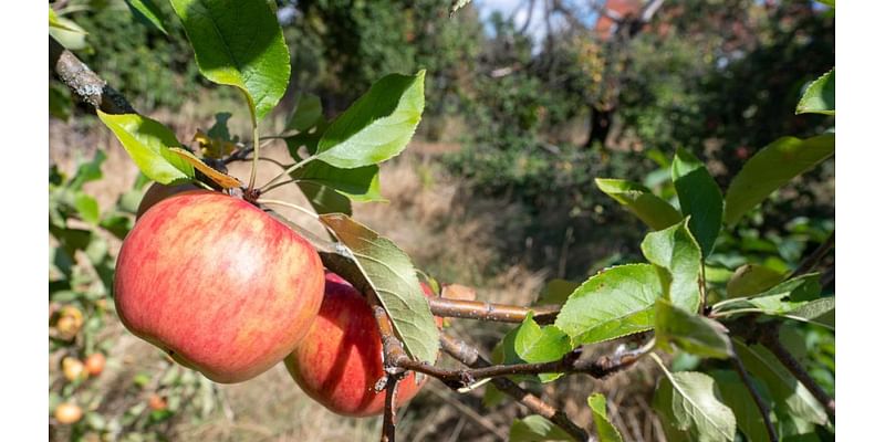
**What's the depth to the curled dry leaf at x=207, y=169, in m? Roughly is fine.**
approximately 0.28 m

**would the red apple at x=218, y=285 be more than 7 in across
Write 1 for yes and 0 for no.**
0

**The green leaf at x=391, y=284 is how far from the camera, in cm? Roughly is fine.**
approximately 30 cm

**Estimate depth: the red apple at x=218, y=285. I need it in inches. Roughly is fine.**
approximately 11 in

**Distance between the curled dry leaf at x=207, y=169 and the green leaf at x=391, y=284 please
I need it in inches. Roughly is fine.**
approximately 3 in

